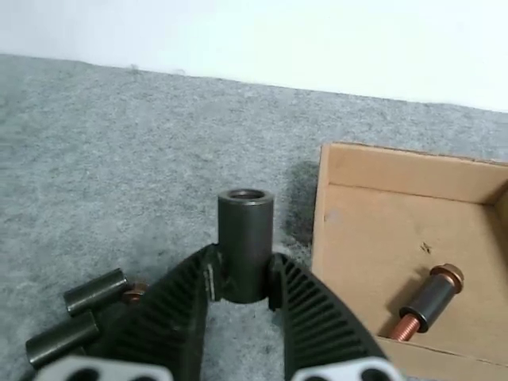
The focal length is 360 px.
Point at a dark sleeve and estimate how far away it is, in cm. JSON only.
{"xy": [244, 233], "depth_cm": 11.9}
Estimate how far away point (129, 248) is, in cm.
25.2
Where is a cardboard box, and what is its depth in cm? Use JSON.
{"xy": [397, 170], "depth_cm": 29.0}
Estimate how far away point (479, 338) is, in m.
0.211
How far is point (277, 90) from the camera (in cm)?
43.9
